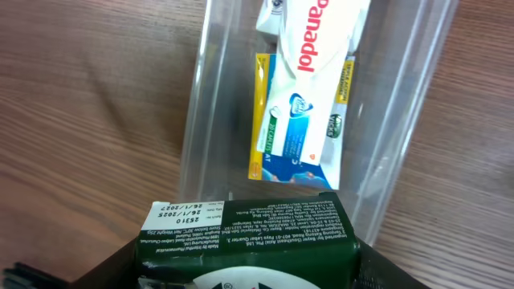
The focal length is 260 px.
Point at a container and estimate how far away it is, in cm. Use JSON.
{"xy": [407, 24], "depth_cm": 22.3}
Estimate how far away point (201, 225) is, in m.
0.078
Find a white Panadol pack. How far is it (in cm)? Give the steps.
Location: (318, 21)
Edge pixels: (276, 67), (337, 83)
Size in the image = √((337 - 276)² + (83 - 67)²) = 63 px
Real size ≈ 4.5 cm
Distance from the camera = focal length · real size / size in the image = 260 · 4.5 / 63 = 18.6 cm
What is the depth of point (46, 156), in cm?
32.7
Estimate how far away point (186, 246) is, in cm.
7.2
